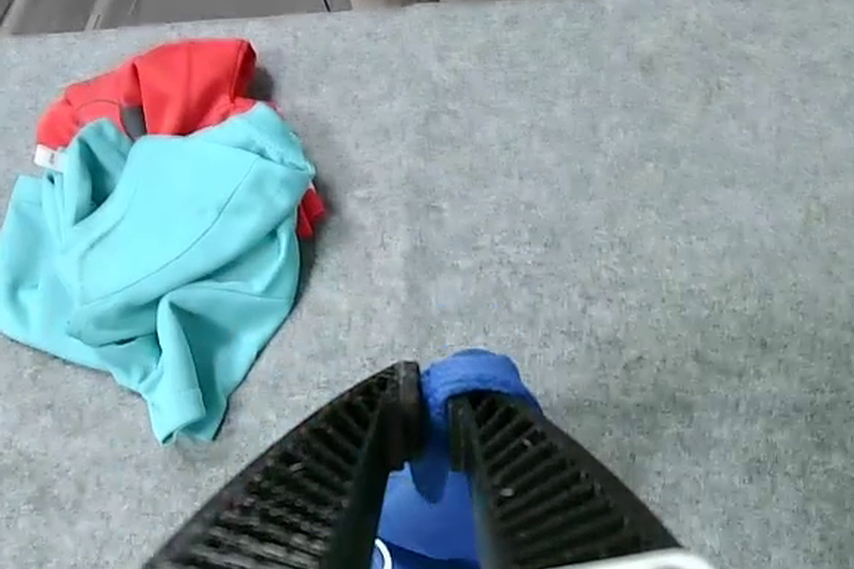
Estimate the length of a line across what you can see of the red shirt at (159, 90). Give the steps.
Actual size ≈ 13.6 cm
Edges: (56, 102), (250, 80)
Apparent size = sqrt((250 - 56)^2 + (102 - 80)^2) = 195 px
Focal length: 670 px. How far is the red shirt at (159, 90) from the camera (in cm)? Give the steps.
Depth = focal length * actual size / apparent size = 670 * 13.6 / 195 = 46.7 cm
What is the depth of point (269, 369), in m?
0.406
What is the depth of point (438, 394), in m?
0.126
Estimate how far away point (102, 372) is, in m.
0.423
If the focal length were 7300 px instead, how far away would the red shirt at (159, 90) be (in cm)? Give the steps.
Depth = focal length * actual size / apparent size = 7300 * 13.6 / 195 = 509.1 cm
